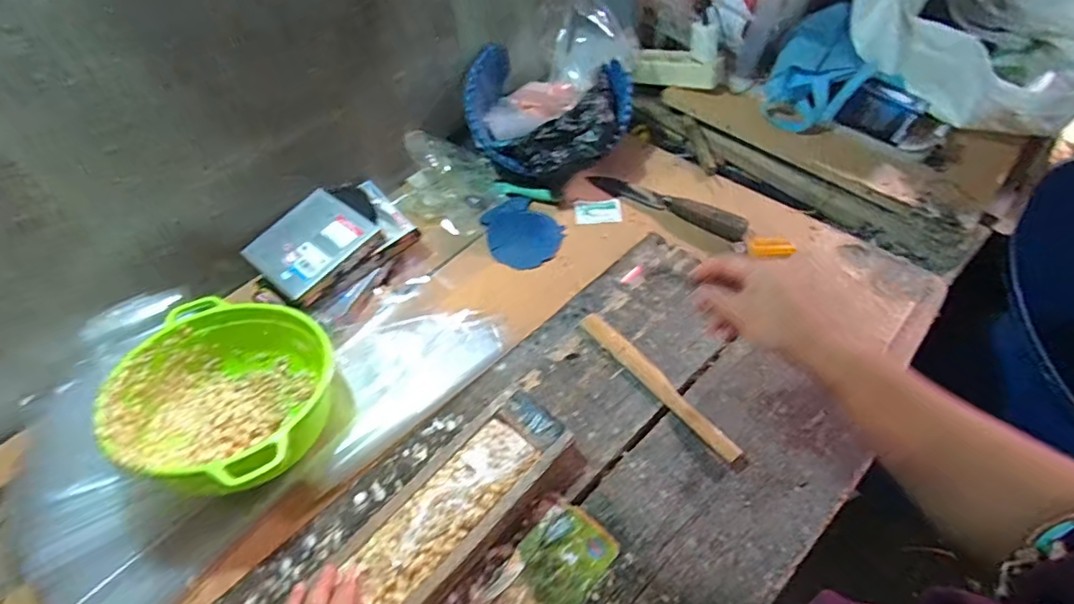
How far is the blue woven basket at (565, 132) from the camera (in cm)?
80.0
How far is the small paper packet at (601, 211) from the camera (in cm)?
79.5
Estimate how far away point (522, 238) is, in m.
0.77
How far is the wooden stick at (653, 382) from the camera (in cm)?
57.1
